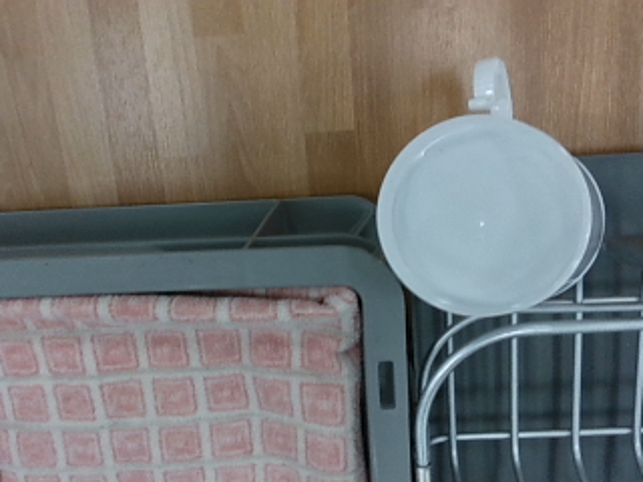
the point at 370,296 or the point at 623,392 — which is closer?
the point at 370,296

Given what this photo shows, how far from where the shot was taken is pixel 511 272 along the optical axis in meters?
0.197

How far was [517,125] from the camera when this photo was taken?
0.194 m

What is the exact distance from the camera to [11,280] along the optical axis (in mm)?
233

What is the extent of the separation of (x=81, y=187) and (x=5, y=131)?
5.1cm

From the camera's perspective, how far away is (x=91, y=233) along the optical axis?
33.7cm

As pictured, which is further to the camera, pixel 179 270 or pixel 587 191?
pixel 179 270

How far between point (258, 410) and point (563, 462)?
18.2cm

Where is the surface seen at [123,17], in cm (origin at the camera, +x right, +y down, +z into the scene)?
(-10.8, -11.6, 32.1)

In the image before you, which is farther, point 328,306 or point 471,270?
point 328,306

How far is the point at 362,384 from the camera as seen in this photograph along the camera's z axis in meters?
0.258

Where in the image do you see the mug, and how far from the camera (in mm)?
[489, 211], 200 mm

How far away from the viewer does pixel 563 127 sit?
32.3 centimetres

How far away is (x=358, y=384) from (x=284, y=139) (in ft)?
0.473

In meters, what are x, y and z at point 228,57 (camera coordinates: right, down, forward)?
(-0.054, -0.096, 0.323)

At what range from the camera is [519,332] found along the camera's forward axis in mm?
227

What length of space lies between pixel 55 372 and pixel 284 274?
0.384 feet

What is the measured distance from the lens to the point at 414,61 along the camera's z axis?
31.8 cm
